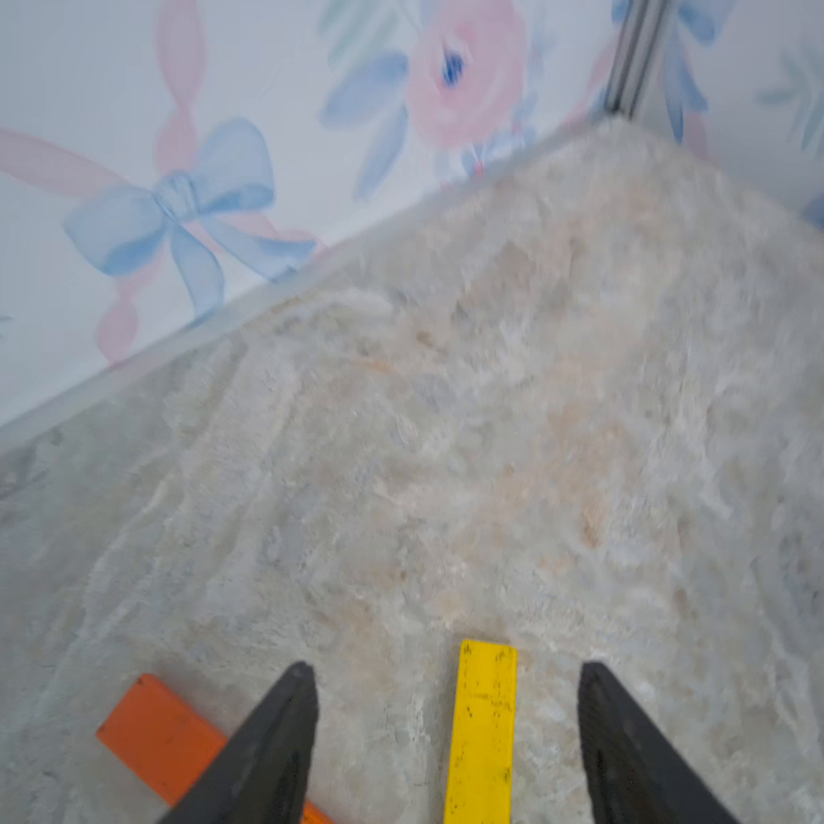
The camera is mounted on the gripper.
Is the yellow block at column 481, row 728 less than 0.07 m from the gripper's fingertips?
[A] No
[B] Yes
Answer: [A] No
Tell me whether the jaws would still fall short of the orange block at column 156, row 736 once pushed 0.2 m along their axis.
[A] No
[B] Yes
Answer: [A] No
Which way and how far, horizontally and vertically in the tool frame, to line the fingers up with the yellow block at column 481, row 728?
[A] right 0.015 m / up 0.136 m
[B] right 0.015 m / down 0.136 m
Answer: [B] right 0.015 m / down 0.136 m
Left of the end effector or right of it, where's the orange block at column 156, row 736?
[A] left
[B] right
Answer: [A] left
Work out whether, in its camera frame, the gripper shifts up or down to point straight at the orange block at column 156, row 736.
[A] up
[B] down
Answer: [B] down
